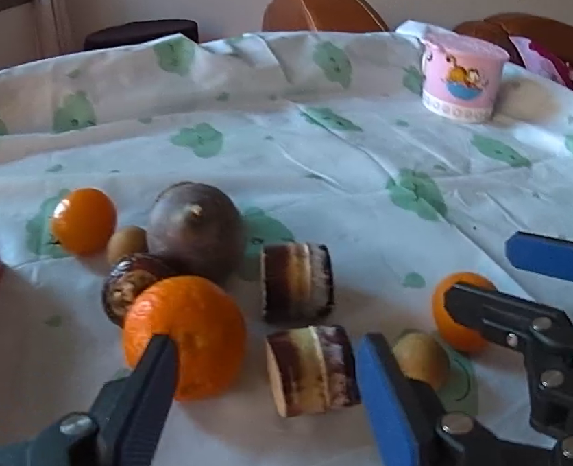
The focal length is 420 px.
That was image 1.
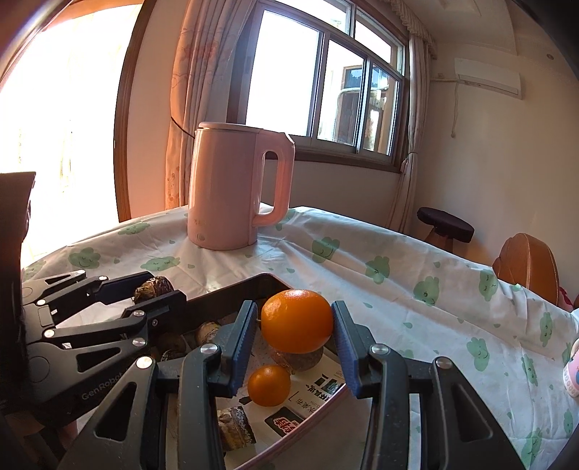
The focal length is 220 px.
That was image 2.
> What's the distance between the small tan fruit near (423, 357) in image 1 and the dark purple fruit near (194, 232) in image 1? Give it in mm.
106
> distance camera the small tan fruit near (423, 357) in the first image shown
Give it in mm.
146
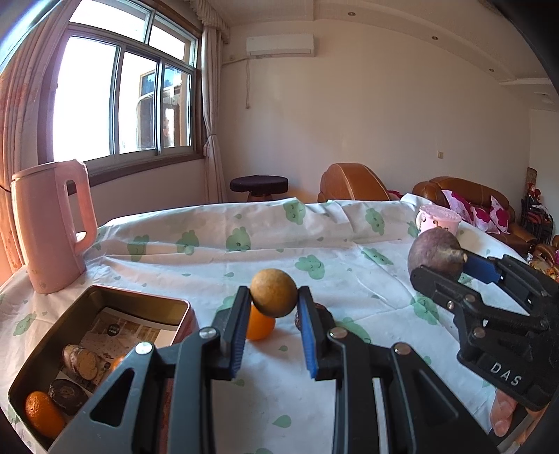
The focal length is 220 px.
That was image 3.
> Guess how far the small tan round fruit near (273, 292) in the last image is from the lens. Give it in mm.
105
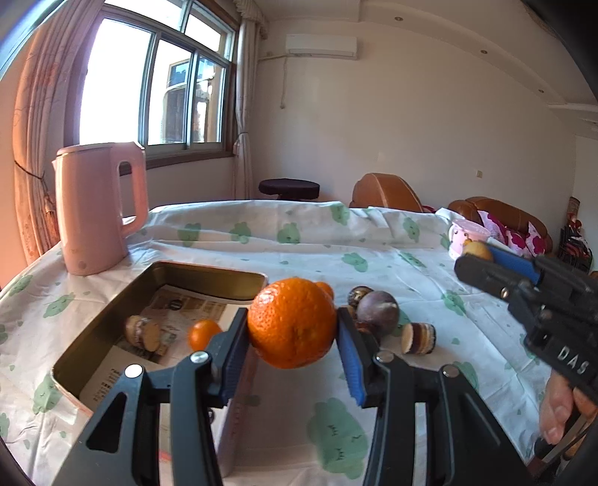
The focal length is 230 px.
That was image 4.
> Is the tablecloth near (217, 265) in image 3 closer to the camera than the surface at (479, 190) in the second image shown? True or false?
true
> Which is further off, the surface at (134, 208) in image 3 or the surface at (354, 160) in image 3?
surface at (354, 160) in image 3
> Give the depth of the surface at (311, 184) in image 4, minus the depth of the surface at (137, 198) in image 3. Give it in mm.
912
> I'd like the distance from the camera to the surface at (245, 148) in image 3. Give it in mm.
2329
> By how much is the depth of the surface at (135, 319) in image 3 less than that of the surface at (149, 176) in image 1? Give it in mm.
86
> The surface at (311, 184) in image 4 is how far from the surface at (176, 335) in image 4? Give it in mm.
2148
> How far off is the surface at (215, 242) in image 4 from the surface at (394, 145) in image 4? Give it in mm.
2434
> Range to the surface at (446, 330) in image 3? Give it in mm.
170
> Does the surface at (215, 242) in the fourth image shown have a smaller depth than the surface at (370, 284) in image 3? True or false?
false
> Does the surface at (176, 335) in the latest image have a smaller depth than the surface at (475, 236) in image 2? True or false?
true
